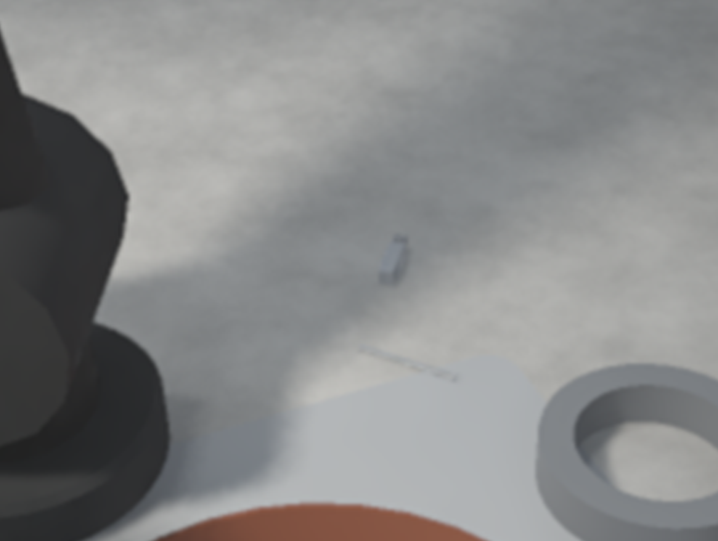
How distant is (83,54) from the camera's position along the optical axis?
985mm

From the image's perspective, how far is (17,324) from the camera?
517 mm

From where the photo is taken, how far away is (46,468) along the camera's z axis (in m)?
0.58

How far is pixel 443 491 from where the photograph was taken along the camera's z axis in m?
0.62

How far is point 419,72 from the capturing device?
0.95 m

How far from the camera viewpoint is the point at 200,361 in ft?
2.29
